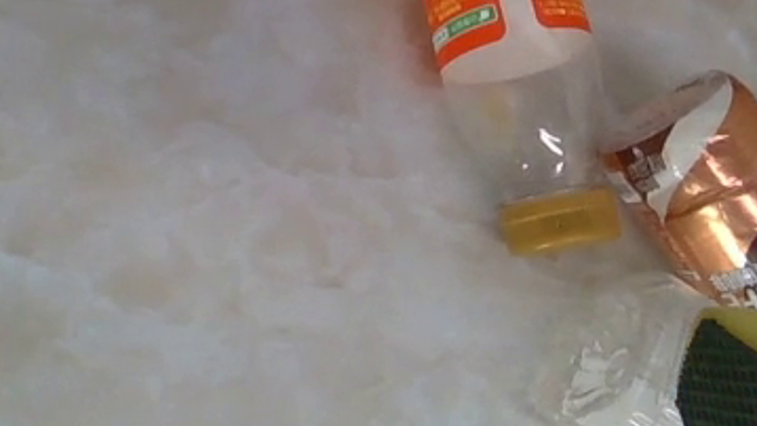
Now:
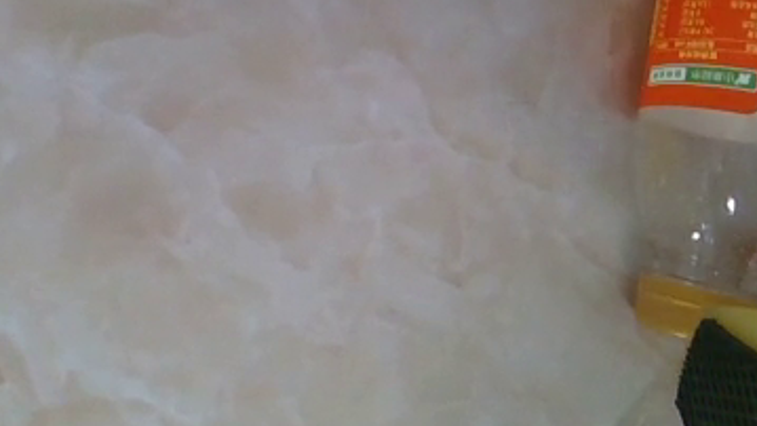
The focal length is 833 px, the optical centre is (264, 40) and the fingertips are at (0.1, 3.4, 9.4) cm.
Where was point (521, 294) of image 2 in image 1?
[402, 272]
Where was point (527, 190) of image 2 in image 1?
[374, 183]
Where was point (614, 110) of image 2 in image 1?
[430, 86]
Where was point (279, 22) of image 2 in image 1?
[99, 132]
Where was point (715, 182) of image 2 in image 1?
[521, 110]
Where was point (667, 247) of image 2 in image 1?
[508, 179]
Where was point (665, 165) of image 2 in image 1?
[491, 114]
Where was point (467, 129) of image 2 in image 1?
[297, 154]
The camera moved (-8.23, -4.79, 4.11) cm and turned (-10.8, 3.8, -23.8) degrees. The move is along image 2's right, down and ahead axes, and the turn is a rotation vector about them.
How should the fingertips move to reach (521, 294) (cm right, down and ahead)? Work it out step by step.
In image 1: (402, 272)
Lens distortion: small
Corrected for the turn = (402, 272) rotated by (10.8, -3.8, 23.8) degrees = (274, 136)
Shift in x = 274 - 521 = -247 px
Pixels from centre = 274 - 264 = 10 px
Depth = (focal length · move right - pixels from centre · move ahead) / shift = (833 · (-8.23) - 10 · 4.11) / (-247) = (-6855.59 - 41.1) / (-247) = -6896.69 / (-247) = 27.9 cm
Right of the camera = (x - centre x) · depth / focal length = (521 - 264) · 27.9 / 833 = 8.6 cm
Down from the camera = (y - centre y) · depth / focal length = (294 - 40) · 27.9 / 833 = 8.5 cm
Offset = (right, down, depth) - fingertips = (8.6, 8.5, 27.9) - (0.1, 3.4, 9.4) = (8.5, 5.1, 18.5) cm
Would closing now pinch that exact spot? no
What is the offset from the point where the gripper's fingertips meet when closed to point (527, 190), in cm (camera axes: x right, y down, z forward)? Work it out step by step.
In image 1: (374, 183)
Lens distortion: small
Corrected for the turn = (374, 183) rotated by (10.8, -3.8, 23.8) degrees = (285, 49)
Shift in x = 285 - 527 = -242 px
Pixels from centre = 285 - 264 = 21 px
Depth = (focal length · move right - pixels from centre · move ahead) / shift = (833 · (-8.23) - 21 · 4.11) / (-242) = (-6855.59 - 86.31) / (-242) = -6941.9 / (-242) = 28.7 cm
Right of the camera = (x - centre x) · depth / focal length = (527 - 264) · 28.7 / 833 = 9.1 cm
Down from the camera = (y - centre y) · depth / focal length = (190 - 40) · 28.7 / 833 = 5.2 cm
Offset = (right, down, depth) - fingertips = (9.1, 5.2, 28.7) - (0.1, 3.4, 9.4) = (9.0, 1.8, 19.3) cm
Would closing now pinch that exact spot? no
